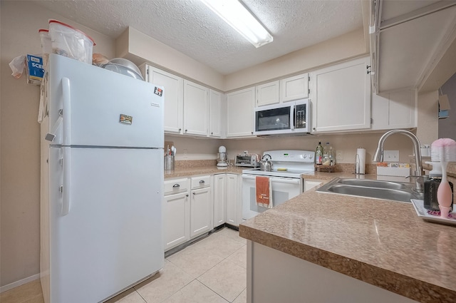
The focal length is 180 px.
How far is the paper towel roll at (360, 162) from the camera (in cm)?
204.1
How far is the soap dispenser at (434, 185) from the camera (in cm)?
68.4
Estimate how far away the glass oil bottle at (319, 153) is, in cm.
233.2
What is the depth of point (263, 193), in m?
2.217
